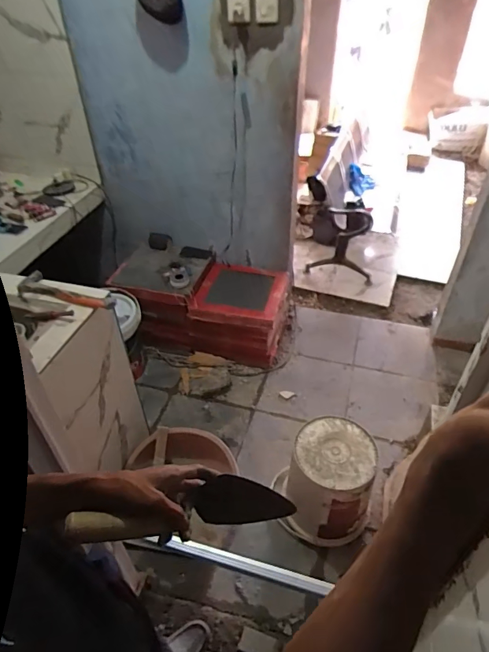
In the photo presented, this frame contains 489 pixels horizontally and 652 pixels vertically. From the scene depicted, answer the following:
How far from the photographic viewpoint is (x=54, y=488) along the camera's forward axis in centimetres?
46.9

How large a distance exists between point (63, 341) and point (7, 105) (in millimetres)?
1448

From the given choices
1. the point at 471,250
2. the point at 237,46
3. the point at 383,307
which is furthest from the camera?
the point at 383,307

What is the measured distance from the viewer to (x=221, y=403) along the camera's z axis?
1932 mm

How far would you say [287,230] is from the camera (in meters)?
2.06

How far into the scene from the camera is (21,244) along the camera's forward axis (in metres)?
1.63

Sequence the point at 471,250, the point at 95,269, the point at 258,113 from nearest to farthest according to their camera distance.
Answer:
the point at 258,113
the point at 471,250
the point at 95,269

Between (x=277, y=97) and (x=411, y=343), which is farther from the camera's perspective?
(x=411, y=343)

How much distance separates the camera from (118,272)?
6.582ft

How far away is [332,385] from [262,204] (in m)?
0.91

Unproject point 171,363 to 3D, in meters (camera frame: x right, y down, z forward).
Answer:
(-0.357, 0.186, 2.085)

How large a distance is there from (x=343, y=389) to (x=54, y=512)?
5.403 feet

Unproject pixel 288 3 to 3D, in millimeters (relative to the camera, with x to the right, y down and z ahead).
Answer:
(148, -1095, 1441)

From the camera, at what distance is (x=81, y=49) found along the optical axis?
1666 millimetres

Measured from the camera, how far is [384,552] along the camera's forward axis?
12.43 inches

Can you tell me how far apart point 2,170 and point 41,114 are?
39.0cm

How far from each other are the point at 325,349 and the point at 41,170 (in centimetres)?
166.2

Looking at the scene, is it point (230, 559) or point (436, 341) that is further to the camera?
point (436, 341)

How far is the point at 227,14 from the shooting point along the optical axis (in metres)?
1.50

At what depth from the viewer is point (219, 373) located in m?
1.99

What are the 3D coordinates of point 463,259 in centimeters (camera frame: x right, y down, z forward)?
(100.3, -30.5, 193.8)

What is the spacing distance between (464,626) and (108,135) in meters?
2.11

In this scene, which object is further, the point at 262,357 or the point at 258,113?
the point at 262,357
